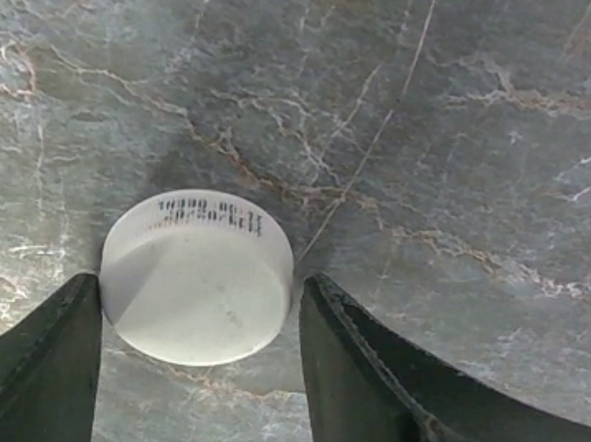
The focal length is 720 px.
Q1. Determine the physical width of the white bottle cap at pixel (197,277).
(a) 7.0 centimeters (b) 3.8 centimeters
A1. b

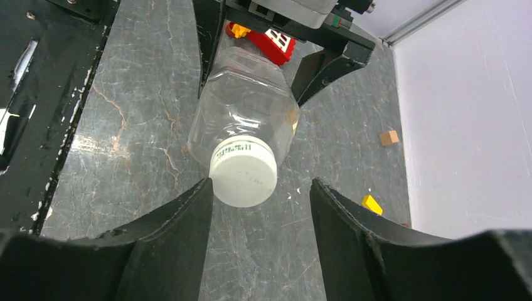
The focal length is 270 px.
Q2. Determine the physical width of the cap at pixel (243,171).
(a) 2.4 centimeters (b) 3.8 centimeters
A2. b

